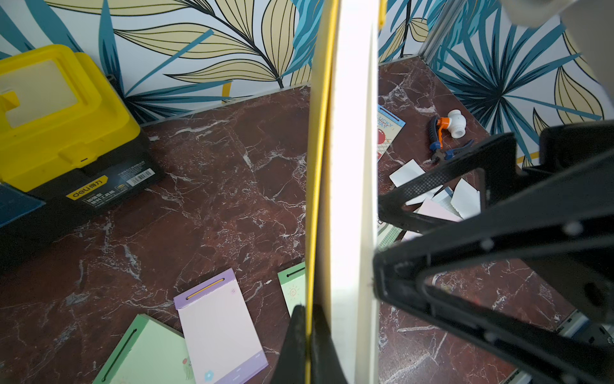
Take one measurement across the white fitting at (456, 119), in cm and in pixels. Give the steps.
Physical span ≈ 7.7 cm
Edge pixels: (456, 138), (457, 109)
Span in the image = sqrt((457 - 456)^2 + (138 - 109)^2) = 29 px
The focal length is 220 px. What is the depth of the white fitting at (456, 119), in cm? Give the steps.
Depth = focal length * physical span / span in the image = 220 * 7.7 / 29 = 58.4 cm
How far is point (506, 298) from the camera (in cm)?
42.1
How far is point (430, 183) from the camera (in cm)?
12.8
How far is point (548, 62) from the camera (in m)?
0.509
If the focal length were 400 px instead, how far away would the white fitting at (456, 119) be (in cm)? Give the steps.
Depth = focal length * physical span / span in the image = 400 * 7.7 / 29 = 106.2 cm
